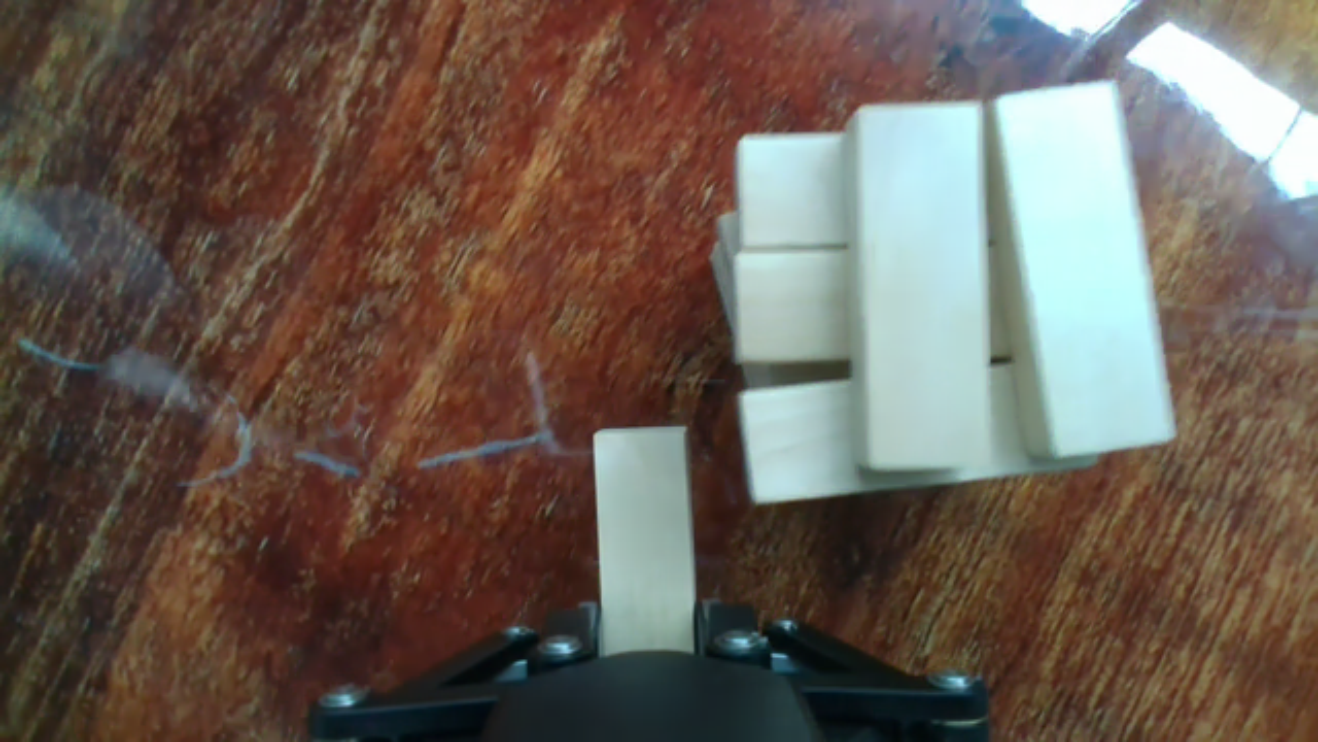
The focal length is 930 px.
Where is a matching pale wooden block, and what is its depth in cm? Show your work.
Pixel: (1063, 205)
Edge pixels: (1043, 91), (1103, 449)
Apparent span = sqrt((1103 - 1043)**2 + (449 - 91)**2) = 363 px
Actual span ~ 7.4 cm
Depth = focal length * actual span / apparent span = 930 * 7.4 / 363 = 19.0 cm
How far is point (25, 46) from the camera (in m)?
0.293
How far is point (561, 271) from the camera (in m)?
0.293
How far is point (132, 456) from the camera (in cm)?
28.9
